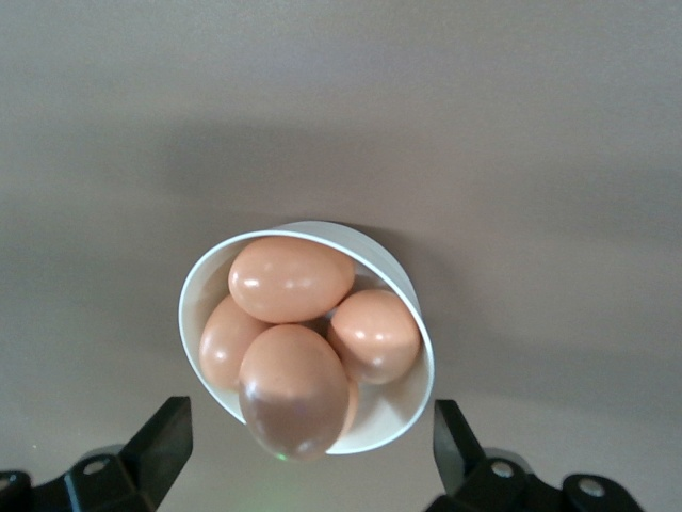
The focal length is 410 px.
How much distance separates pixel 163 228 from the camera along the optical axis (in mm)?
234

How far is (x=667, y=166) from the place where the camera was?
0.514ft

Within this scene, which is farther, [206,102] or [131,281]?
[131,281]

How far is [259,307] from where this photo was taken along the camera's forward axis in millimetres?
176

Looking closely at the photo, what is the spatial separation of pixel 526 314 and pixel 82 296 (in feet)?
0.905

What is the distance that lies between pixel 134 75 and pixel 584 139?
0.205m

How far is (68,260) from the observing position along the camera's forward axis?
26.6 cm

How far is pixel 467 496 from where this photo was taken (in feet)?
0.303

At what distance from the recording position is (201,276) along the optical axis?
18.7 cm

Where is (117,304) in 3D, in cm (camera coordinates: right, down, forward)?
(-14.9, 3.1, 27.1)

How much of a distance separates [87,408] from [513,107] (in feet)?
1.208

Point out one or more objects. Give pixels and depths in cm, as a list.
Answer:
- bowl (410, 309): 16.5 cm

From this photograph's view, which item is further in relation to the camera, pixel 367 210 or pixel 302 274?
pixel 367 210

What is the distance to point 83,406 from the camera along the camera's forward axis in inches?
13.03

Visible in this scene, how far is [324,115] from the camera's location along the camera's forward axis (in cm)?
18.4

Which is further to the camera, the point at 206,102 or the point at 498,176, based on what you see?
the point at 206,102

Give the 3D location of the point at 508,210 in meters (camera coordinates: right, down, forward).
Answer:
(0.072, -0.020, 0.179)

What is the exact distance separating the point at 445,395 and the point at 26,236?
282 millimetres
